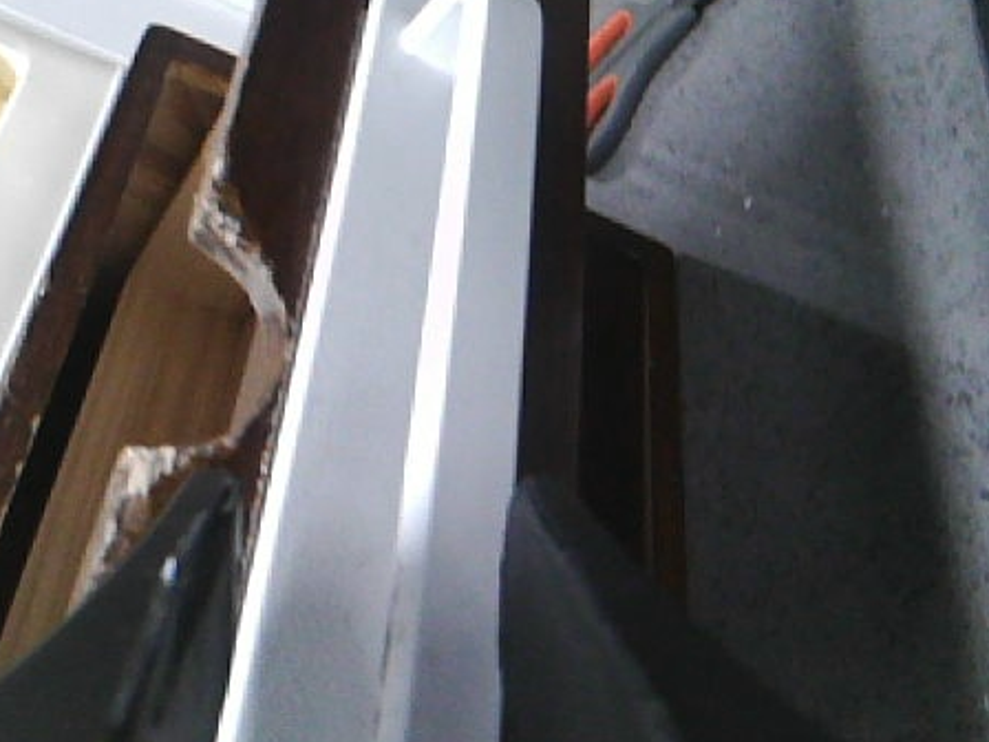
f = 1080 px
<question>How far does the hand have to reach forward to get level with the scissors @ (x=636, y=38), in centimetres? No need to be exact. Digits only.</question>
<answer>39</answer>
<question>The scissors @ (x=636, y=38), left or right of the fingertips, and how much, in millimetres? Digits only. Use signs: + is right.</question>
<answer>+125</answer>
